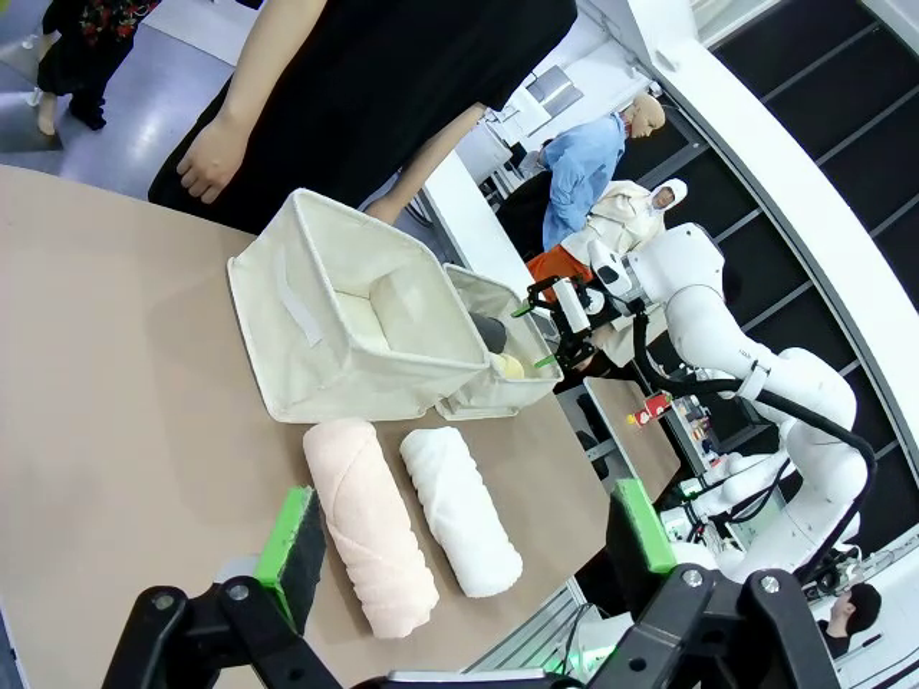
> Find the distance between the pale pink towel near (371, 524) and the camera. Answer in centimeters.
Approx. 45.3 centimeters
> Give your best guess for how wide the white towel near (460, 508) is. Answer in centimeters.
Approx. 8.3 centimeters
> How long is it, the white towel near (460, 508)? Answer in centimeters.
Approx. 21.5 centimeters
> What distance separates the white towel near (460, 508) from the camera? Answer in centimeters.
Approx. 57.9 centimeters
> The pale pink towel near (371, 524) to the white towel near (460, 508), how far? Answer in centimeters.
Approx. 15.2 centimeters
